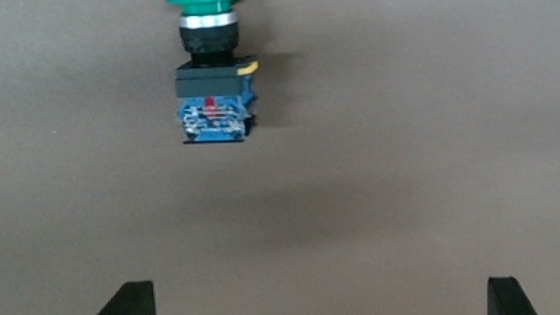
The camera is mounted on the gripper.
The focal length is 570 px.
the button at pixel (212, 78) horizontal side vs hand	Left
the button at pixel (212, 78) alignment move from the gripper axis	Left by 2.3 inches, up by 2.0 inches
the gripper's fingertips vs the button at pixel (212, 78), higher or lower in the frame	Lower
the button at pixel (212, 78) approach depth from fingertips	4.5 inches
